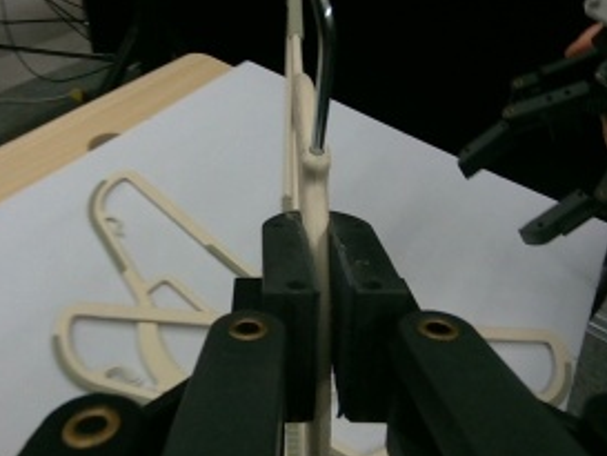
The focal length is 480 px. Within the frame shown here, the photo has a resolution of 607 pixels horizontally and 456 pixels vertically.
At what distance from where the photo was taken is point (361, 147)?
22.53 inches

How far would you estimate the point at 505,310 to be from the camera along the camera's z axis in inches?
17.61

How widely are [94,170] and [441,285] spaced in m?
0.36

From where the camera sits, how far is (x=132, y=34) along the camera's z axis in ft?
4.55

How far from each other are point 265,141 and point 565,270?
0.34 m

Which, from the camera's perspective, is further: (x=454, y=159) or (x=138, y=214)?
(x=454, y=159)

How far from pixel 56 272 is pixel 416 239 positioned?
0.33 m

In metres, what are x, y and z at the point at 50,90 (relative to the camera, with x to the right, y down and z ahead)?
(-0.868, -0.473, 1.586)

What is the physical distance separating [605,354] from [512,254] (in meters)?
0.90

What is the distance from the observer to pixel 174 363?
1.169 feet

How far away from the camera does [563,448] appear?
51 millimetres

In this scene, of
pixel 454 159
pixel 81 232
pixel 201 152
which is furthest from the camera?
pixel 454 159

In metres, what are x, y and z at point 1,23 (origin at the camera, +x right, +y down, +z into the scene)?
(-1.196, -0.810, 1.808)

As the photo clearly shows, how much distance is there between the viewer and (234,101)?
0.60 metres

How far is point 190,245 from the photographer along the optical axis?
1.430 feet

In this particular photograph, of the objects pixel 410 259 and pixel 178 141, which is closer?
pixel 410 259

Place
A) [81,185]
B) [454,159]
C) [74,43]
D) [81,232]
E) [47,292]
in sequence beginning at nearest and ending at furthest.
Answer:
[47,292], [81,232], [81,185], [454,159], [74,43]

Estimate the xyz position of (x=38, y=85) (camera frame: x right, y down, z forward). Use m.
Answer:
(-0.910, -0.490, 1.589)

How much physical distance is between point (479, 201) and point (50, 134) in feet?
1.60

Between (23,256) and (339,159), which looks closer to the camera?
(23,256)

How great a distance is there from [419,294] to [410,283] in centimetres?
1.3

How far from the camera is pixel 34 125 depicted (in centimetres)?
144.8

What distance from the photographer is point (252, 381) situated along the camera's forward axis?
0.198ft
